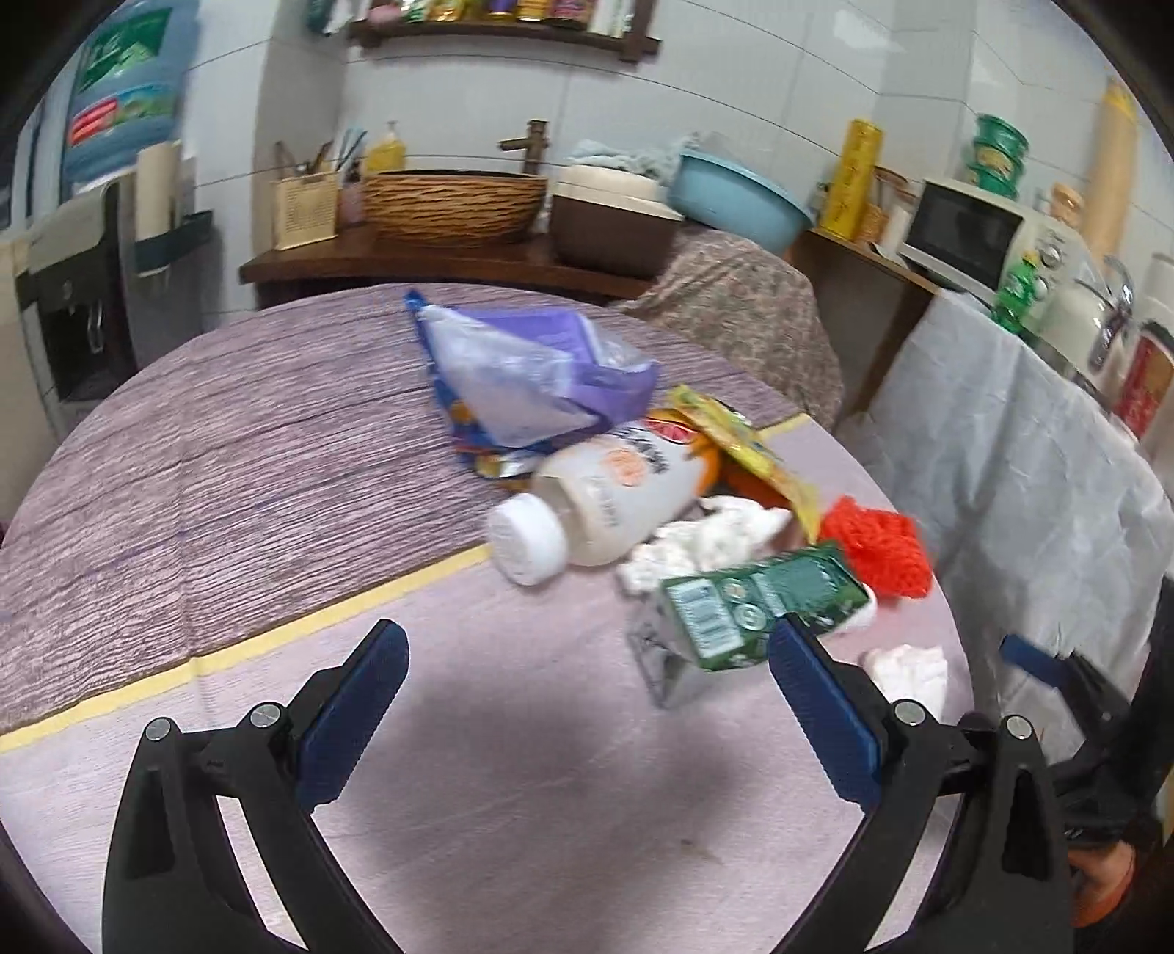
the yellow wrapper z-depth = 26.1 cm
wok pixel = not in view
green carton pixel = x=762, y=610
